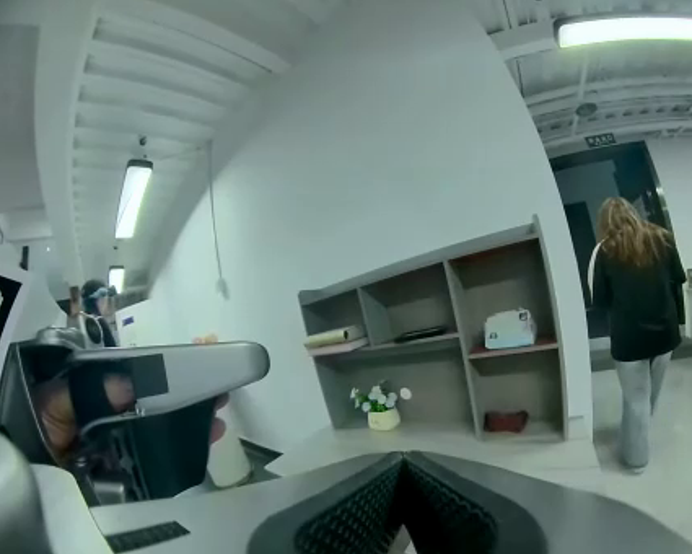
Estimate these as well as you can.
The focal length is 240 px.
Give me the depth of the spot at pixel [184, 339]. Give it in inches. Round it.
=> 95 in
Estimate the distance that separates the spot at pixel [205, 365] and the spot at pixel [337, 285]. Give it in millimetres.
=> 881 mm
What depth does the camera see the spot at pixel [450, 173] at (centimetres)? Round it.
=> 72 cm
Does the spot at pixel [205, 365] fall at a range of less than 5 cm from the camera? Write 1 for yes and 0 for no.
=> 0
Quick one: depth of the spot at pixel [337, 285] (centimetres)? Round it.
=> 99 cm
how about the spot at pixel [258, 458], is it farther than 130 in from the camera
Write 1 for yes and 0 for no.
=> 0
